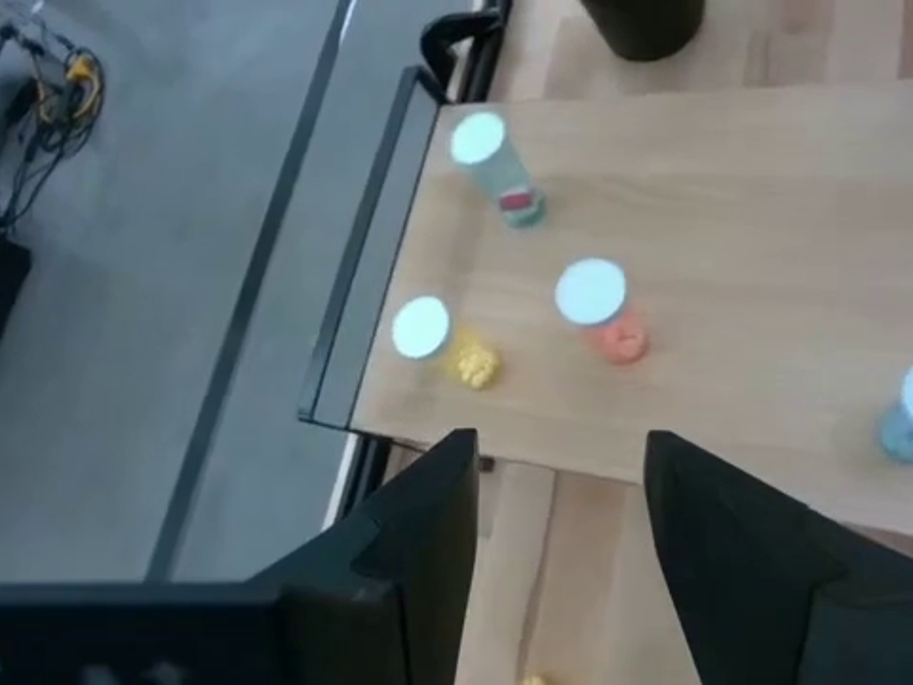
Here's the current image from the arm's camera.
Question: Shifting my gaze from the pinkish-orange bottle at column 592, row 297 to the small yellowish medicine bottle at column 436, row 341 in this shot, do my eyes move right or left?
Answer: Left.

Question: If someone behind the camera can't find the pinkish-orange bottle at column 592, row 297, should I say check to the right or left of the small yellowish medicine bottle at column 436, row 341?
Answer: Right.

